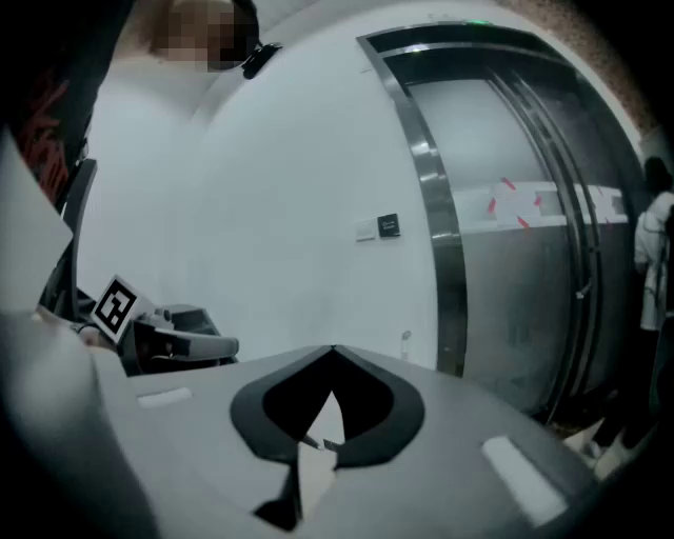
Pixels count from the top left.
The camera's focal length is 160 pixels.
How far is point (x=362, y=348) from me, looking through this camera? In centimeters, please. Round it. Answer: Somewhere near 67cm.
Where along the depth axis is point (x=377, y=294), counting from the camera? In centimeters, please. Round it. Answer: 66cm from the camera.
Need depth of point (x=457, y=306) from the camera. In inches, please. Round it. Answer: Somewhere near 20in.
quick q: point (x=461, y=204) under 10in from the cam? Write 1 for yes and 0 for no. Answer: 0
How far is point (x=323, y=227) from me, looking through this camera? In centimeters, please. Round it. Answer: The camera is 79cm from point (x=323, y=227).
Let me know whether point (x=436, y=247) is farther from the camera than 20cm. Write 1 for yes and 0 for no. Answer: 1
